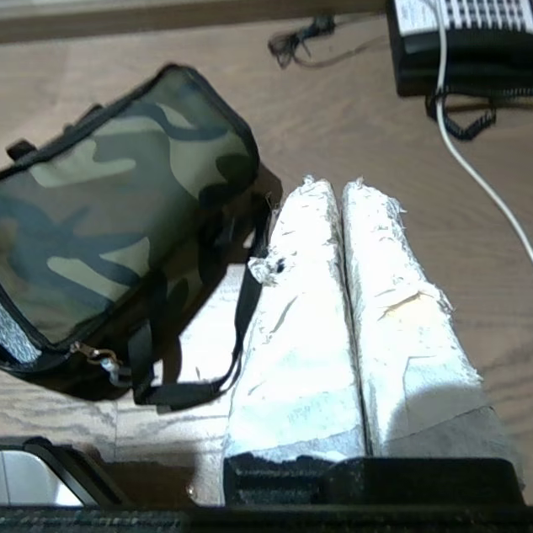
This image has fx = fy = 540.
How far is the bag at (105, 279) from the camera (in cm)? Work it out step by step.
True span ≈ 35.3 cm
Edge pixels: (1, 369), (256, 149)
Span in pixels = √((256 - 1)² + (369 - 149)²) = 337 px
Distance from the camera = focal length · true span / span in pixels = 540 · 35.3 / 337 = 56.6 cm
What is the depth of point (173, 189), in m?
0.59
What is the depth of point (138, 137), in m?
0.60
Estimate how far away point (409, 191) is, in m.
0.75
